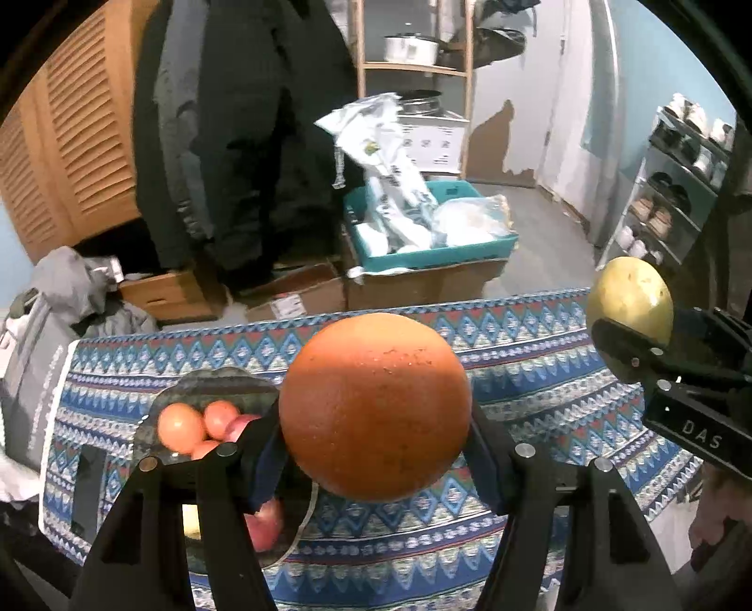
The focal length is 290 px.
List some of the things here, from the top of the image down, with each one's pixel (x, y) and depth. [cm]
metal cooking pot: [420, 102]; 66.4 cm
white plastic bag: [369, 130]; 46.5 cm
white cardboard box: [434, 143]; 65.4 cm
teal plastic basket: [443, 191]; 71.9 cm
white plastic bag: [458, 222]; 58.2 cm
red apple: [234, 428]; 24.5 cm
red apple: [264, 527]; 19.1 cm

